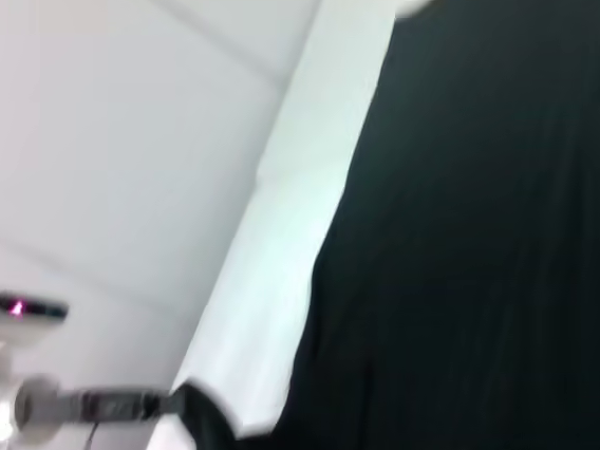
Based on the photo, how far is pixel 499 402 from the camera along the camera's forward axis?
1.310 ft

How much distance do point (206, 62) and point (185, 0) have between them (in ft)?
0.323

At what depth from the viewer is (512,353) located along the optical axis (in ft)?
1.338

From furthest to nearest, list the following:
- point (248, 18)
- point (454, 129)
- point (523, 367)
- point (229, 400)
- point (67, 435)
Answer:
point (248, 18) → point (67, 435) → point (229, 400) → point (454, 129) → point (523, 367)

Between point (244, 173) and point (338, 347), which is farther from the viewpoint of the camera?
point (244, 173)

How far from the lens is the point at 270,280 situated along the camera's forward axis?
0.772 m

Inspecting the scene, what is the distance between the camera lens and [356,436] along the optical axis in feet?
1.641

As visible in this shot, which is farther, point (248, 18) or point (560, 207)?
point (248, 18)

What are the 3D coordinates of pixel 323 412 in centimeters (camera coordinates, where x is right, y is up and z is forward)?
(2.0, -16.1, 55.0)

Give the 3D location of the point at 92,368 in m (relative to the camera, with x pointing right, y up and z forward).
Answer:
(-0.281, -0.194, 0.883)

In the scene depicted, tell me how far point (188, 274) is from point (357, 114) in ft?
1.210

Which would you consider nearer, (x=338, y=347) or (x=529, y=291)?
(x=529, y=291)

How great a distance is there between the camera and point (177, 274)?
3.136ft

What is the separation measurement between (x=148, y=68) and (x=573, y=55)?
2.130 ft

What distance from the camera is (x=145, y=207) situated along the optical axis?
0.938m

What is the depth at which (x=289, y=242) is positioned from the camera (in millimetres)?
774

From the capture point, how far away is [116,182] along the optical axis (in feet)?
3.021

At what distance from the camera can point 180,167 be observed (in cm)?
97.0

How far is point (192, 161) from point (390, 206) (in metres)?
0.454

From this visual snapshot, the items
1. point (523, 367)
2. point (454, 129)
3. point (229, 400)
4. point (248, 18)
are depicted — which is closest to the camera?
point (523, 367)

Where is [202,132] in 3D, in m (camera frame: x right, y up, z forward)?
(-0.151, 0.143, 0.993)

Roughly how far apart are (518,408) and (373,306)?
191 millimetres

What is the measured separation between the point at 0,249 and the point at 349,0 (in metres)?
0.609
